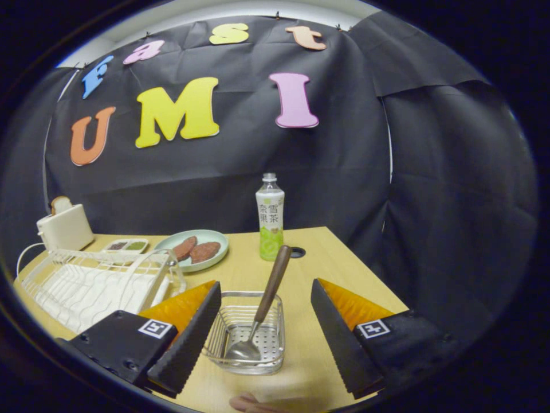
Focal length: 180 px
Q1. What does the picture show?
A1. A gripper reaches over a wooden table holding a metal basket with a ladle-like utensil, a drink bottle, a plate of food, a rack and a toaster, with colourful letters on a black backdrop behind.

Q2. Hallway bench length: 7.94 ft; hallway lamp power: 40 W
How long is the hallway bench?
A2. 7.94 ft

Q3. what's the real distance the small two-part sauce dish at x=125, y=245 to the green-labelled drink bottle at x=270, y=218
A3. 47.9 centimeters

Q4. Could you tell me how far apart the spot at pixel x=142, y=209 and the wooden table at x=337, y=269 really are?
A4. 71.2 centimeters

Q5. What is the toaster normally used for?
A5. Browning slices of bread

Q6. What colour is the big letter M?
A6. The letter M is yellow.

